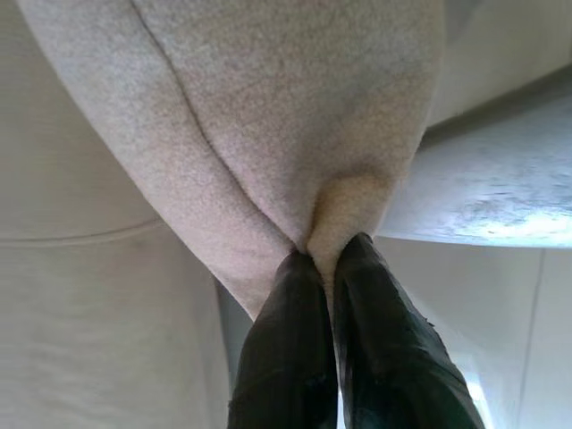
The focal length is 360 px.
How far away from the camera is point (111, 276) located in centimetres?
27.4

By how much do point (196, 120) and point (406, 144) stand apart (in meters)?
0.046

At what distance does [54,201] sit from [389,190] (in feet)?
0.813

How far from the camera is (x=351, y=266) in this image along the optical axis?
0.072 m

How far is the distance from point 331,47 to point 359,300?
4.6 cm

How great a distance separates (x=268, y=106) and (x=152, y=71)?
21 mm

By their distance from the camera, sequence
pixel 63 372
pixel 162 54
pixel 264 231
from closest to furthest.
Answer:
pixel 162 54 → pixel 264 231 → pixel 63 372

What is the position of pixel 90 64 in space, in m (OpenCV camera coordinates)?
(-0.035, -0.028, 0.064)

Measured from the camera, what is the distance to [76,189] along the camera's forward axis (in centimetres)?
24.5

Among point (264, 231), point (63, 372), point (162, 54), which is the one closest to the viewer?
point (162, 54)

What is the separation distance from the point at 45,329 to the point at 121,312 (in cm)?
6.9

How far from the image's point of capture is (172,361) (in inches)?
12.58

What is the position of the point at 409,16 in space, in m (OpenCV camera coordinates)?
(0.023, -0.037, 0.065)

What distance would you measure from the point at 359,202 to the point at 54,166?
0.772ft

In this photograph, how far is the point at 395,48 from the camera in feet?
0.221

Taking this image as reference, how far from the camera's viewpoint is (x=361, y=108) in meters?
0.073

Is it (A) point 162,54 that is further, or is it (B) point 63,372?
(B) point 63,372

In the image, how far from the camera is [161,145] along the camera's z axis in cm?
6.9

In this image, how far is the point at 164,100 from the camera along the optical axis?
63 millimetres

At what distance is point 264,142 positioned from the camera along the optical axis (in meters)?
0.068

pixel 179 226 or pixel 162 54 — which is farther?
pixel 179 226

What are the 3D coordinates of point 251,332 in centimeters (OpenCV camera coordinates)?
(-0.6, 2.1, 6.7)
